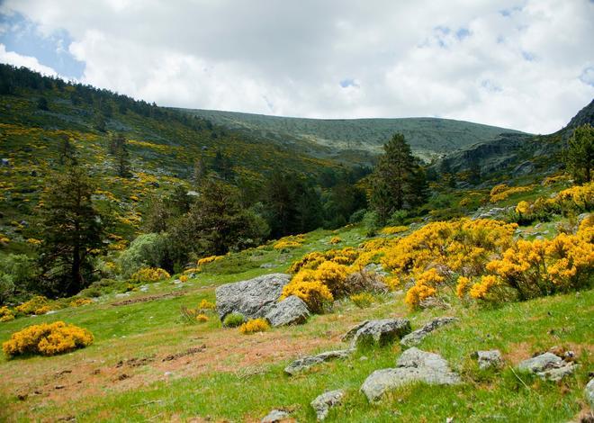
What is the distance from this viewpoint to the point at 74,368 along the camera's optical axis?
48.3 ft

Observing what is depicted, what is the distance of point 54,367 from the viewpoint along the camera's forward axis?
15.4m

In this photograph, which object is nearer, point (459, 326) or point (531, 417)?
point (531, 417)

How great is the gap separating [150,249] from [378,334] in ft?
159

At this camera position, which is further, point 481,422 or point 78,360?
point 78,360

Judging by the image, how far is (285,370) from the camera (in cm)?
935

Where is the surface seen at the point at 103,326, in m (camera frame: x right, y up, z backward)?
(-13.15, -7.81, -24.23)

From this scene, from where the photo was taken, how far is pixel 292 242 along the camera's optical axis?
53.0m

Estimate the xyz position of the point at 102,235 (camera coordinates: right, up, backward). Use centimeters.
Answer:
(-2579, -316, -4709)

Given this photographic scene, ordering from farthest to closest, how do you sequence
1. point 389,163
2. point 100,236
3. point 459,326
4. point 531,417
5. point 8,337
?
1. point 389,163
2. point 100,236
3. point 8,337
4. point 459,326
5. point 531,417

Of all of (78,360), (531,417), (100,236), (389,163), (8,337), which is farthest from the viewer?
(389,163)

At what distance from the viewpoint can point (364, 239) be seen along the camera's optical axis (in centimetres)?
4525

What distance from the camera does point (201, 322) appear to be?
2198 cm

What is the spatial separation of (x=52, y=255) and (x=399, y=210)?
164 feet

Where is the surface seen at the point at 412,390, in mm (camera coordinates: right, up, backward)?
(2036, -3145, -6266)

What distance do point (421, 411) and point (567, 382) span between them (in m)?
2.18

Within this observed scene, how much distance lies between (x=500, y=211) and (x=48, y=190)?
50.9 metres

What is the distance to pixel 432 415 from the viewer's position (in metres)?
5.45

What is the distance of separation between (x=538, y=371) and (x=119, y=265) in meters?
53.8

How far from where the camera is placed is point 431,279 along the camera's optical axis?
45.2 ft

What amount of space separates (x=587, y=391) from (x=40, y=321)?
33.6 meters

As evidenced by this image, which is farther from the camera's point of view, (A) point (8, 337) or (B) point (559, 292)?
(A) point (8, 337)

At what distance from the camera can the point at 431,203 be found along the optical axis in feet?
211
